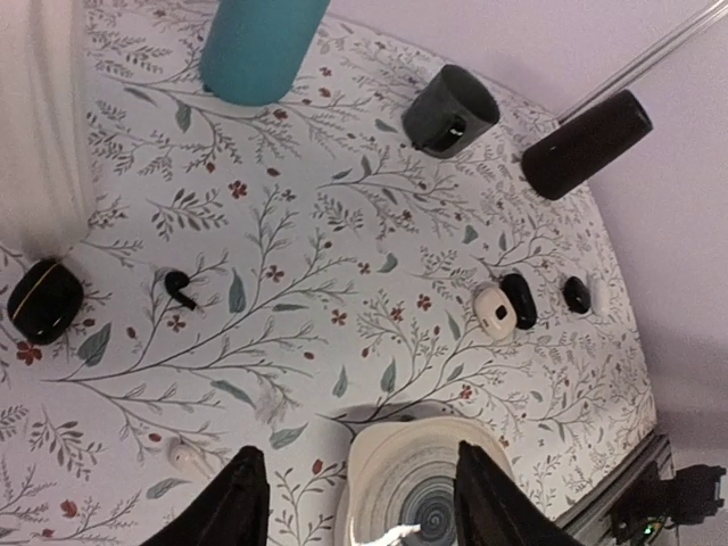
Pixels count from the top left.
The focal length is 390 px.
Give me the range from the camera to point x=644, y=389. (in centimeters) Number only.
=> 55.8
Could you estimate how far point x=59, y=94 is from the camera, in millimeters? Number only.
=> 123
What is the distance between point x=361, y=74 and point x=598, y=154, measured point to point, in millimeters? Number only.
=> 356
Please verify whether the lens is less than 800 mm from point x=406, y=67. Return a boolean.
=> True
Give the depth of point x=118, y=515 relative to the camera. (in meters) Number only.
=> 0.178
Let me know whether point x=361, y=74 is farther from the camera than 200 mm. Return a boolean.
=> True
